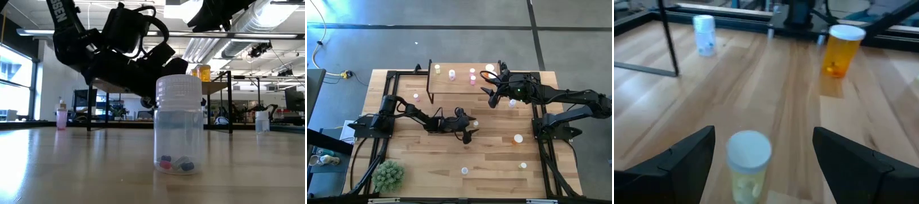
Q: How far sideways, vertically and forward or back is the yellow-green bottle at (x=748, y=166) from the tool tip? [cm]
A: left: 1.2 cm, then down: 1.0 cm, then back: 1.5 cm
